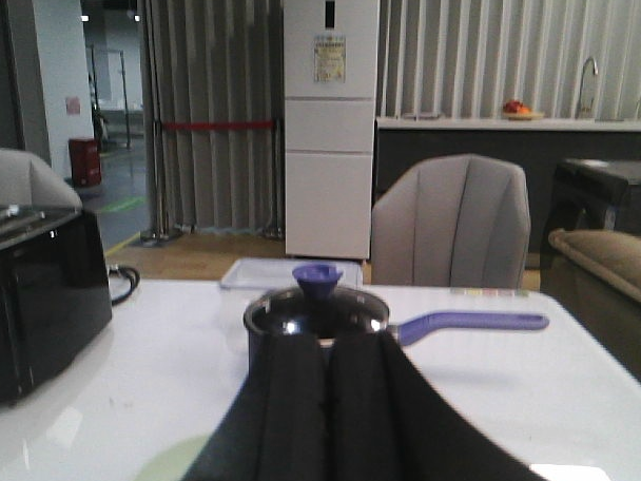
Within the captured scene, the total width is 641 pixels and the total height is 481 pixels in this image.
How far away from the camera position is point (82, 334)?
27.07 inches

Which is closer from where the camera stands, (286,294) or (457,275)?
(286,294)

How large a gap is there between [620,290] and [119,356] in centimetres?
125.7

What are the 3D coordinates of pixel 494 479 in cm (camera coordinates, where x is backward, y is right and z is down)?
(-7.0, 2.3, 3.2)

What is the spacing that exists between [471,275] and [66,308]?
1.261 metres

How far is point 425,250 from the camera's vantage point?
171.8cm

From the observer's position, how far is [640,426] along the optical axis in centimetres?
55.9

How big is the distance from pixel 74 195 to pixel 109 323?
112.4 cm

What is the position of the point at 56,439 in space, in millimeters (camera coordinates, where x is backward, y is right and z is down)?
(-528, -265, 199)

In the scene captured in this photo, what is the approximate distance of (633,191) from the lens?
5.892 ft

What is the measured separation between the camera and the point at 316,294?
60.5 cm

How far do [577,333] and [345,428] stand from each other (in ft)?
2.610

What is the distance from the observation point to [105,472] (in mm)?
482

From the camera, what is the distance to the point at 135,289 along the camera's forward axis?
921 mm

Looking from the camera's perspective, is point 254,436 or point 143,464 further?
point 143,464

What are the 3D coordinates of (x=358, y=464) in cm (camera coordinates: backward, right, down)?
(-7.8, 0.6, 3.3)

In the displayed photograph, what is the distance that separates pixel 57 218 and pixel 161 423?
311mm

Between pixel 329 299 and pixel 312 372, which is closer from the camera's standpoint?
pixel 312 372

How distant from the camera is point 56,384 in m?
0.628

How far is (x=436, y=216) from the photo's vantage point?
1.706 meters

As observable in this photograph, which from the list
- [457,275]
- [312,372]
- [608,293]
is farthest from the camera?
[457,275]

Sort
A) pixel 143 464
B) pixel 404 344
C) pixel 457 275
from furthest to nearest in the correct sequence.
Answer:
pixel 457 275
pixel 404 344
pixel 143 464

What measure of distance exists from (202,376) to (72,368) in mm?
170
